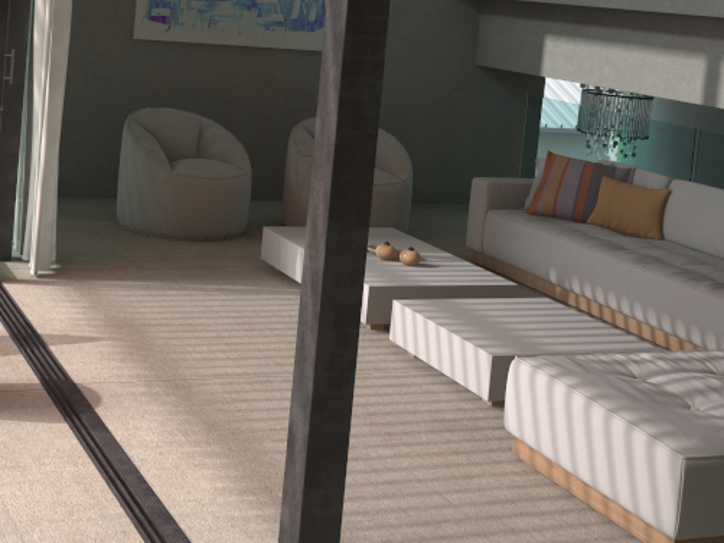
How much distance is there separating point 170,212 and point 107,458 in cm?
380

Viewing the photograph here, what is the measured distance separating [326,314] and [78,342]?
2.94m

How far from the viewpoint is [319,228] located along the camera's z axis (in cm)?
333

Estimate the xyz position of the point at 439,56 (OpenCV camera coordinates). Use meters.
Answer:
(0.65, -1.78, 10.63)

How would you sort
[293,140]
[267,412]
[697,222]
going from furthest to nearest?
[293,140]
[697,222]
[267,412]

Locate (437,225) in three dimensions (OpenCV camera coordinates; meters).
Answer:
(0.58, -0.36, 9.97)

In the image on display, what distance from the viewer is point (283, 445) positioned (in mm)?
5038

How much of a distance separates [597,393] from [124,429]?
1764 mm

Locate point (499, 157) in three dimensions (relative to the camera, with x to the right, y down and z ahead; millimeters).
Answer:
(1183, -981, 11121)

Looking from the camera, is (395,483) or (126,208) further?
(126,208)

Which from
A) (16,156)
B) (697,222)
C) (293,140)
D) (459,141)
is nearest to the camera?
(16,156)

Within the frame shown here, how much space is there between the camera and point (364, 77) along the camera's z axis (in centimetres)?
323

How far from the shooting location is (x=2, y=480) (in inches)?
175

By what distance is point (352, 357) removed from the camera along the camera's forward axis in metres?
3.41

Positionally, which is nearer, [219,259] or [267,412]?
[267,412]

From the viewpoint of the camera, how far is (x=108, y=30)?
9.32 meters

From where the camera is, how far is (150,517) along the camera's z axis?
4275 millimetres

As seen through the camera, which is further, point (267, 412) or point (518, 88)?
point (518, 88)

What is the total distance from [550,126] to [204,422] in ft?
20.6

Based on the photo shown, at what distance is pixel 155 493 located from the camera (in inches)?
175

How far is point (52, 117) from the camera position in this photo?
22.9 ft

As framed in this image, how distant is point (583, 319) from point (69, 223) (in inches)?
147

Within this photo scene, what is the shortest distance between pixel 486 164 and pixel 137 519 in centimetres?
725
